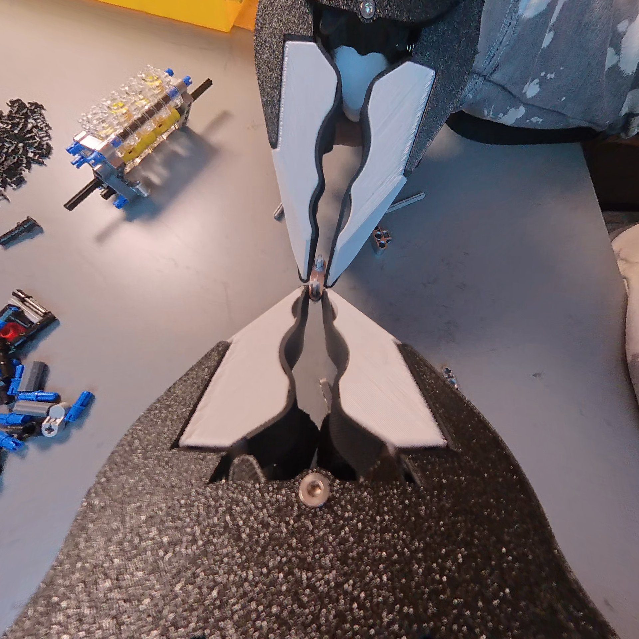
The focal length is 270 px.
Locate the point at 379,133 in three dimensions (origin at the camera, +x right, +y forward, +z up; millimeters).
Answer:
(27, 120, 83)

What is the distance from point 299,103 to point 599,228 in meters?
0.28

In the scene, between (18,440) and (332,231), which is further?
(332,231)

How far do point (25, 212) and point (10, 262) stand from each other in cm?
3.8

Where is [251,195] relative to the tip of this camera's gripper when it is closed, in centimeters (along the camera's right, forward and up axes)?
(-5.3, 5.5, 8.1)

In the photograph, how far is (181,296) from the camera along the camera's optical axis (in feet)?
0.58

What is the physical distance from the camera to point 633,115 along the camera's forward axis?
0.751 ft

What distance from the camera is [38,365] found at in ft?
0.48

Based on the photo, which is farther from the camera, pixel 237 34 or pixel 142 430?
pixel 237 34

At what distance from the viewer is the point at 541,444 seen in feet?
0.55

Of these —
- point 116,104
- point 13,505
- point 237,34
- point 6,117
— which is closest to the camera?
point 13,505

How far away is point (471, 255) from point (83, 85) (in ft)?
1.15

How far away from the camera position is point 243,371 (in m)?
0.08

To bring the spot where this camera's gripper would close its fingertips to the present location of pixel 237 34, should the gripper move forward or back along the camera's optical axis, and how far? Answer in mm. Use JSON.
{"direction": "forward", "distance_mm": 116}

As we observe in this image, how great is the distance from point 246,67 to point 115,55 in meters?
0.11

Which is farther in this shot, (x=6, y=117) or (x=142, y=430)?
(x=6, y=117)

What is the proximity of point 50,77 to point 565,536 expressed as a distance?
495 mm

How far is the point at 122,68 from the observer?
0.775 ft

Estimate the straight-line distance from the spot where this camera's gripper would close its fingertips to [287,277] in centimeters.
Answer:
4.5

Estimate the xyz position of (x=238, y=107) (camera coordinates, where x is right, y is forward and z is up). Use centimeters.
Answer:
(-7.1, 23.6, 18.7)

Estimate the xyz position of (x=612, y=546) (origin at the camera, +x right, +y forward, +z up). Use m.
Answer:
(0.168, 0.153, -0.130)

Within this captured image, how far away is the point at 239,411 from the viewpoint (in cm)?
7.2

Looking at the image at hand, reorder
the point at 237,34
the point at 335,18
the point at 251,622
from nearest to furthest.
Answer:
the point at 251,622 < the point at 335,18 < the point at 237,34

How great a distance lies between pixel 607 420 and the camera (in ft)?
0.58

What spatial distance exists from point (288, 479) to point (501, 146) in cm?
33.5

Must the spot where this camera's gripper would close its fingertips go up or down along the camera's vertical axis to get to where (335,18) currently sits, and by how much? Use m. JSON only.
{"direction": "up", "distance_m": 0.110}

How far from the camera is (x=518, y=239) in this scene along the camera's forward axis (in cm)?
22.1
